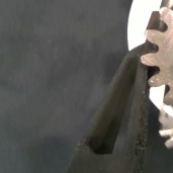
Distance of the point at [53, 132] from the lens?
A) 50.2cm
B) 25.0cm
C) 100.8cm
B)
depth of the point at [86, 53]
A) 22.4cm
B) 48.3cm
A)
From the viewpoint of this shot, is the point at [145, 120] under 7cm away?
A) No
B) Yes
A)
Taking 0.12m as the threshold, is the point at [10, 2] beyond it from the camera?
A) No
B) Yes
B)
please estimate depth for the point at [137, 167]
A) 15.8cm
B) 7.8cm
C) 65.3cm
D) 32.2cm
B)
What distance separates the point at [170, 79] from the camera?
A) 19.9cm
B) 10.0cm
B)
